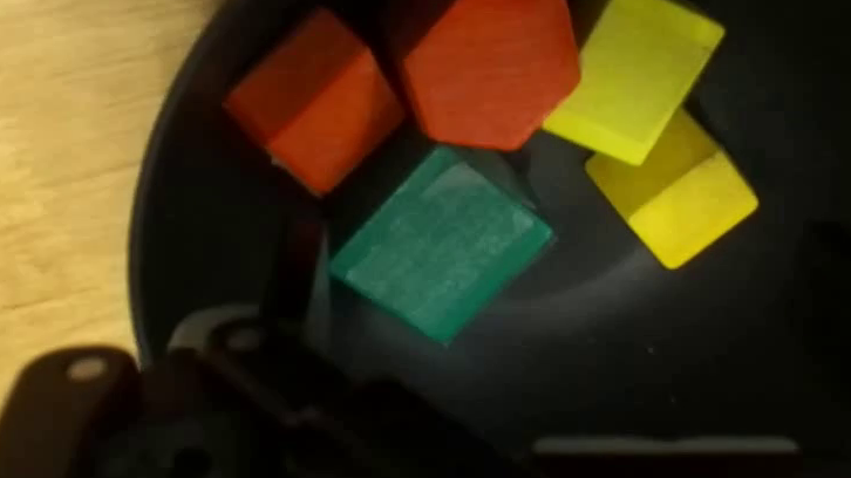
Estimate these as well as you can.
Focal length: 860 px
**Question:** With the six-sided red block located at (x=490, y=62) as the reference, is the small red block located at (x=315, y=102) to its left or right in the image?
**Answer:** Left.

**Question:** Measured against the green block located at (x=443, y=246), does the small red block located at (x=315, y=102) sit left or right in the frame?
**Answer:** Left.

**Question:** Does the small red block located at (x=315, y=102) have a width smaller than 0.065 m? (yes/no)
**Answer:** Yes.

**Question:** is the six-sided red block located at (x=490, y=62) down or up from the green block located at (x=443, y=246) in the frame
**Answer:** Up.

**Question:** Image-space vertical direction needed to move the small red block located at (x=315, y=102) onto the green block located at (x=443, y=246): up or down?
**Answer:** Down.

